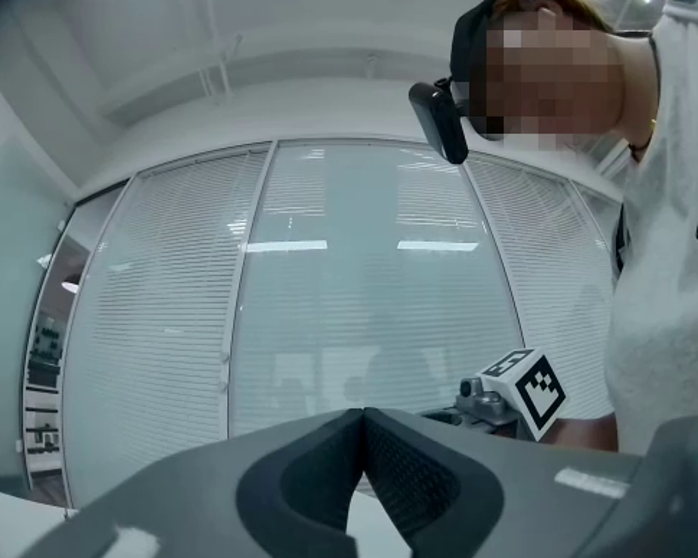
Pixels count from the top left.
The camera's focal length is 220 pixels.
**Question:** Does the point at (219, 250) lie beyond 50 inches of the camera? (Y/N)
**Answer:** N

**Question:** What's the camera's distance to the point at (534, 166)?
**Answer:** Judging by eye, the point at (534, 166) is 46.6 inches from the camera.

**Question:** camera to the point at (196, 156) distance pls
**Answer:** The distance between the lens and the point at (196, 156) is 44.6 inches.

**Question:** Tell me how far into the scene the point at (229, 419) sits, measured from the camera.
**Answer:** The distance from the camera to the point at (229, 419) is 22.3 inches.

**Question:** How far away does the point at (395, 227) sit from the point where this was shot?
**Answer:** The distance from the camera to the point at (395, 227) is 34.8 inches.

